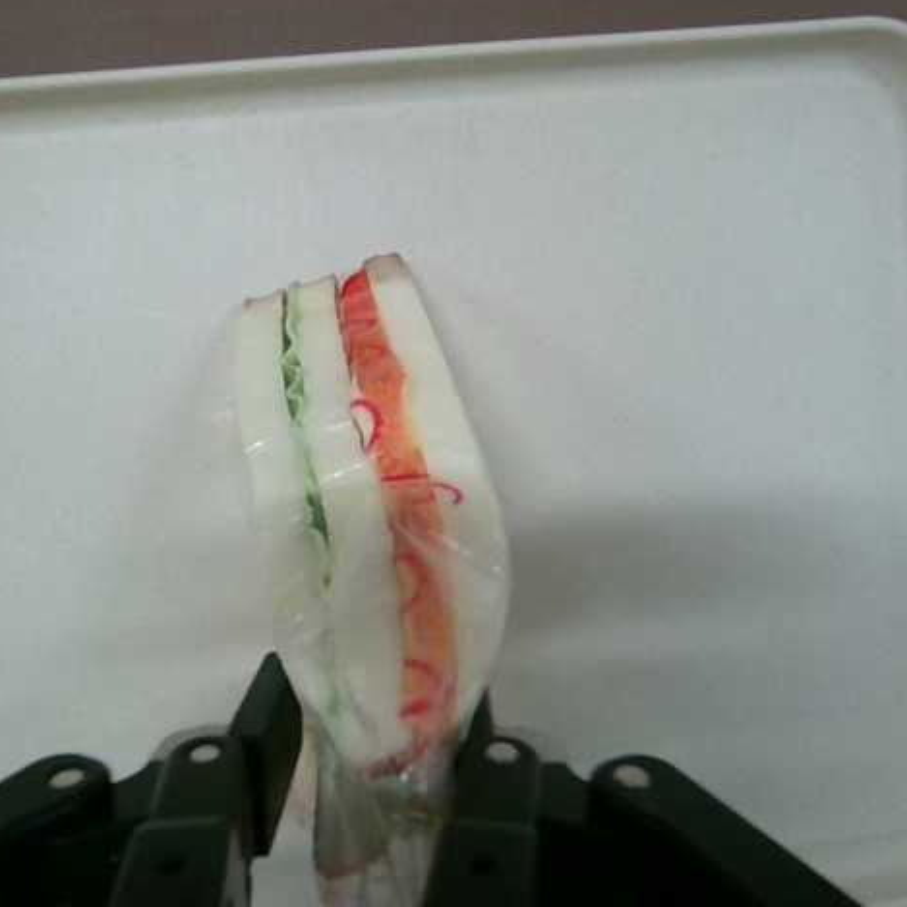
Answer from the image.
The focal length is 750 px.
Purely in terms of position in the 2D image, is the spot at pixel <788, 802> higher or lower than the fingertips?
lower
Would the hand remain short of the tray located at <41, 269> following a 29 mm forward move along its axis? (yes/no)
yes
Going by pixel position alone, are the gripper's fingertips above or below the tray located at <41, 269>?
below
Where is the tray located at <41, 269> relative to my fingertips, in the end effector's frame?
left by 0.096 m, up by 0.095 m and forward by 0.061 m
